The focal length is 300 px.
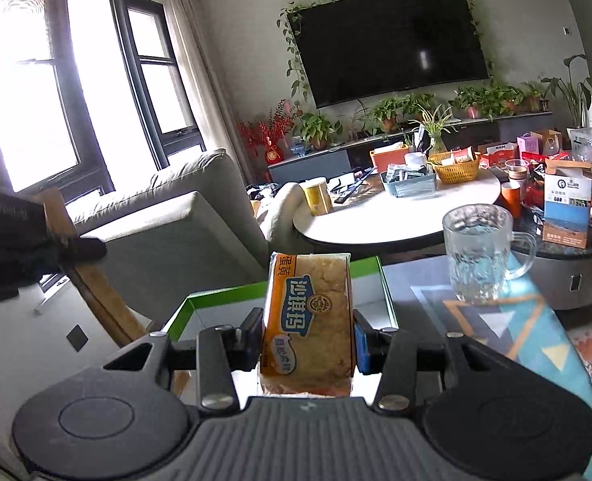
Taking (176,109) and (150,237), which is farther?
(176,109)

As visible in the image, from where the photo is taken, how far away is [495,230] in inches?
10.51

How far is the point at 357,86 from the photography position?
7.368 ft

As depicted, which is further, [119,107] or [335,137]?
[335,137]

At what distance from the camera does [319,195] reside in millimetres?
1015

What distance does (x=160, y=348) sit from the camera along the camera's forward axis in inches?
3.06

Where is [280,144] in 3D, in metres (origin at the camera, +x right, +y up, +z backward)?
(-0.136, 0.831, -2.504)

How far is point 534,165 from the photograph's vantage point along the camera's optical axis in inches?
29.38

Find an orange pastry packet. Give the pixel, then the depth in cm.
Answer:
(308,318), 12.0 cm

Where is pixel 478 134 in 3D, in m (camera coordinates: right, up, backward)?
(1.506, 0.889, -2.041)

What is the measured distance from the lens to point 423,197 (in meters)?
0.89

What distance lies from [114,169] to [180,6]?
1612 millimetres

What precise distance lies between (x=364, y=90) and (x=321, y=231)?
1884 mm

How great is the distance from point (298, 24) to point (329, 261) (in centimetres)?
266.3

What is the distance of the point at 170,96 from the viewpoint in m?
2.09

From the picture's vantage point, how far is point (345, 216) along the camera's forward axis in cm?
96.1

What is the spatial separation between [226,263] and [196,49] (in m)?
2.23

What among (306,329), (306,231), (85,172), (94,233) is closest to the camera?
(306,329)
